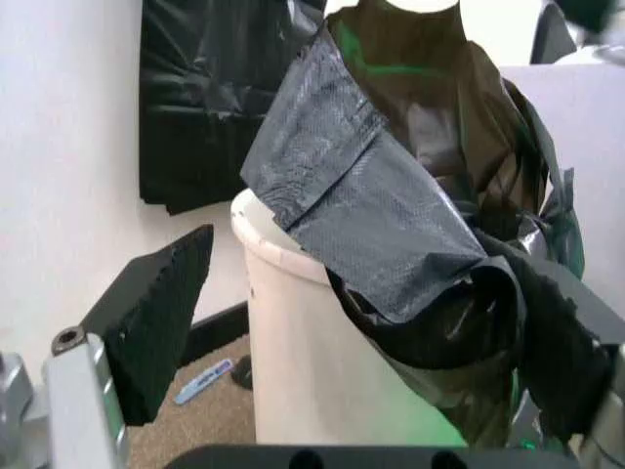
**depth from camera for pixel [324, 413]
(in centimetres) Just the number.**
21.2

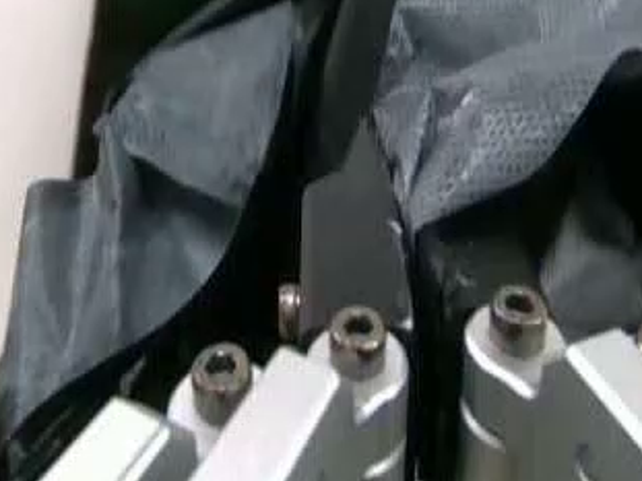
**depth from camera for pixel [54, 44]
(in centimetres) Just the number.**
38.8

